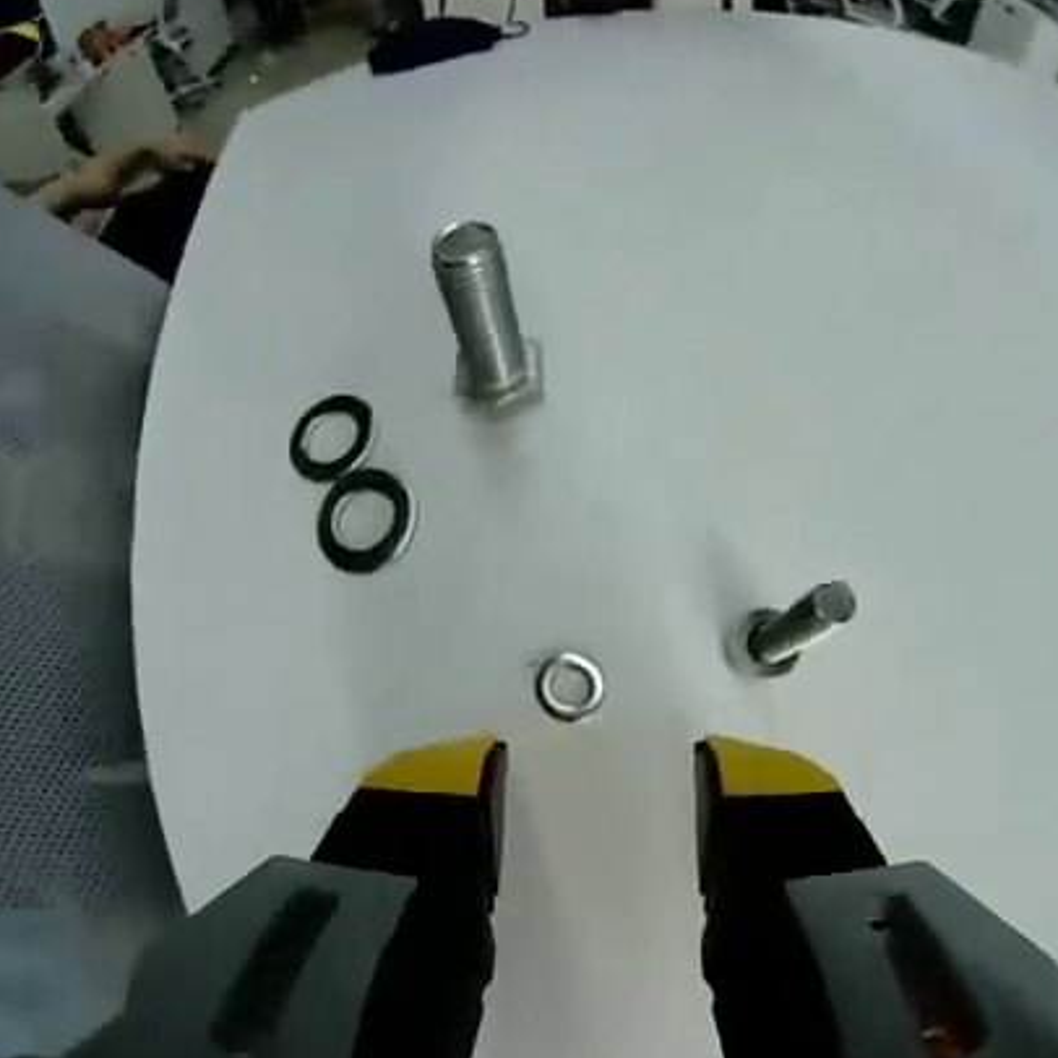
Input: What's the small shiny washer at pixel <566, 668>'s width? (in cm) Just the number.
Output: 2
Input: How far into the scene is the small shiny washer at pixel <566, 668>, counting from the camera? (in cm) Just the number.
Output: 15
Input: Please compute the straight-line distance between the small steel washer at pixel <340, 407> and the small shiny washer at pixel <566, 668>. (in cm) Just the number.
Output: 12
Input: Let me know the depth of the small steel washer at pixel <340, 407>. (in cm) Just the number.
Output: 19
